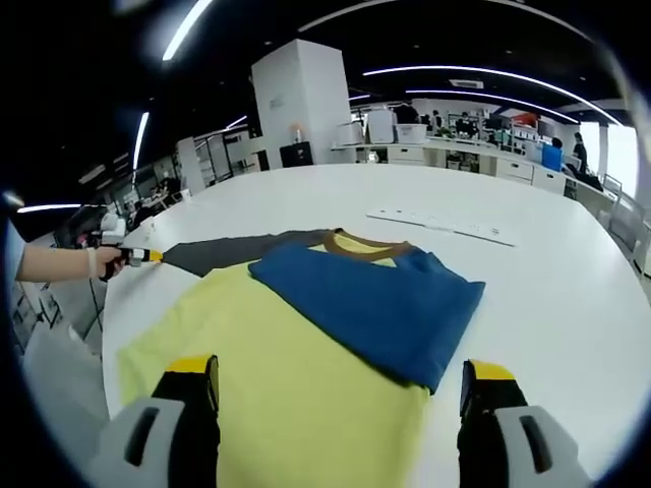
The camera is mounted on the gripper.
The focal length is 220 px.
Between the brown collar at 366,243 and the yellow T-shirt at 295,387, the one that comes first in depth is the yellow T-shirt.
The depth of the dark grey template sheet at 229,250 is 383 millimetres.
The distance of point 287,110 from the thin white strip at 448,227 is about 2823 millimetres.
